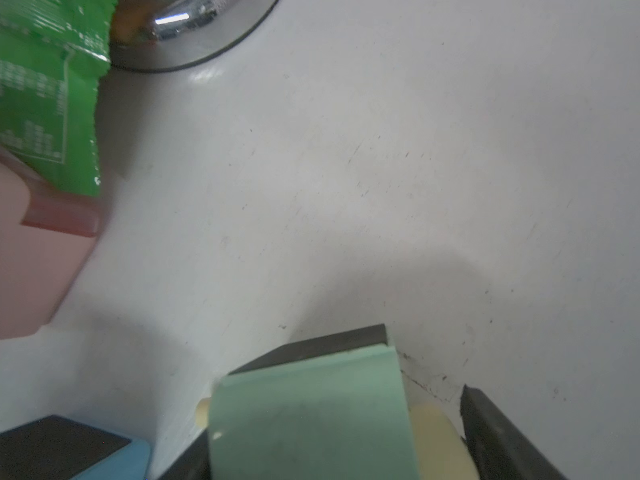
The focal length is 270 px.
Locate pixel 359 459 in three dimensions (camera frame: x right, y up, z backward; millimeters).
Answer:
(9, -45, -58)

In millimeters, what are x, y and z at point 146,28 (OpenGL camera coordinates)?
(-88, 101, -145)

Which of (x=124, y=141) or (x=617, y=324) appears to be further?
(x=124, y=141)

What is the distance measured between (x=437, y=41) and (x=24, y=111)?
0.198 metres

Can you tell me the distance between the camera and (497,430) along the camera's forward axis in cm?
6.8

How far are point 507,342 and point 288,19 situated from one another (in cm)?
20.3

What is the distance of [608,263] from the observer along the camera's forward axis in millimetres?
122

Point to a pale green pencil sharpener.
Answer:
[311,415]

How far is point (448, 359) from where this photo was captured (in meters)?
0.119

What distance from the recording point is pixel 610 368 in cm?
11.2

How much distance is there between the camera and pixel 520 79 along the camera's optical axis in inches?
5.71

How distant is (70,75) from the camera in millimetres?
121

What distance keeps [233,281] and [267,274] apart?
0.017m

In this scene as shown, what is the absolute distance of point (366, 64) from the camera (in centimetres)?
15.5

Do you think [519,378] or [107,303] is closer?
[519,378]

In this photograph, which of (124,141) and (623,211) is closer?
(623,211)

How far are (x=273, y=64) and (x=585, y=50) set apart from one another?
0.579 feet

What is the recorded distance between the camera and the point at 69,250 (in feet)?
0.432
